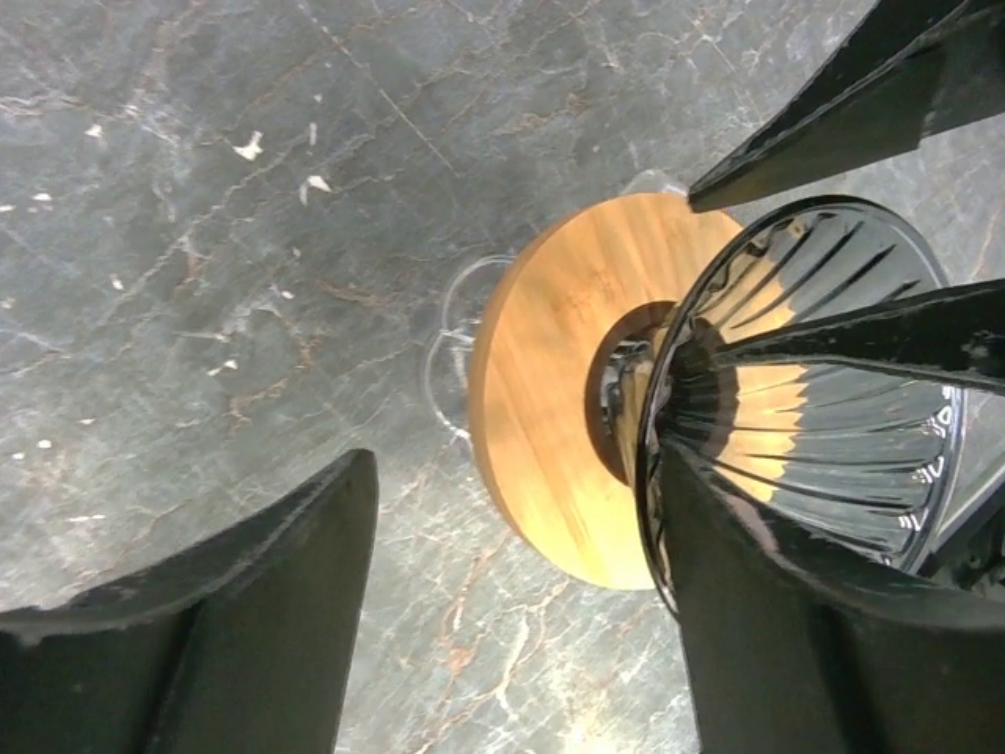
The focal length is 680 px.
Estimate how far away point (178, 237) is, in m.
0.228
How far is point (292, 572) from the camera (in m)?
0.094
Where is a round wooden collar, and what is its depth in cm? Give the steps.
Location: (599, 278)
Edge pixels: (541, 551), (629, 197)
Size in pixels = √((629 − 541)² + (551 − 197)²) = 365 px
Real size ≈ 10.4 cm
Depth = focal length × real size ÷ size in pixels = 680 × 10.4 ÷ 365 = 19.4 cm
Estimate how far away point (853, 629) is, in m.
0.062
